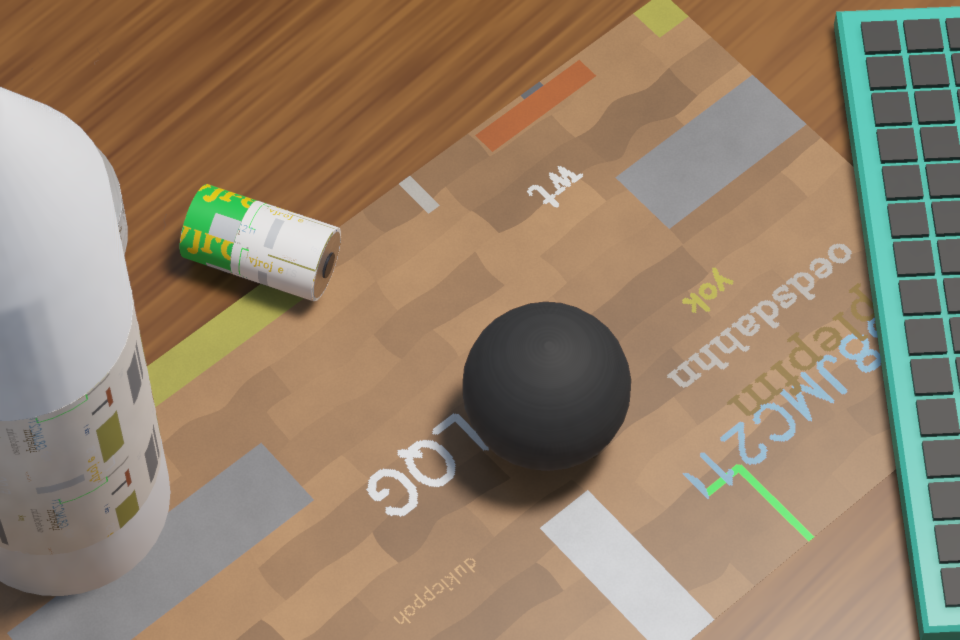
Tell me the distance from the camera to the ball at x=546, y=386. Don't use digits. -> One hundred thirteen centimetres.
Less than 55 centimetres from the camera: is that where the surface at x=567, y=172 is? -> Nope.
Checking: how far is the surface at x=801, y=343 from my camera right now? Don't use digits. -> One hundred twenty-one centimetres.
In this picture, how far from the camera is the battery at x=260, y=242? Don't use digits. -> One hundred twenty centimetres.
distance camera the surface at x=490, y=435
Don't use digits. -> One hundred fifteen centimetres.
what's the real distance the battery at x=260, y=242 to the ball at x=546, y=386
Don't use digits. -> Fifteen centimetres.
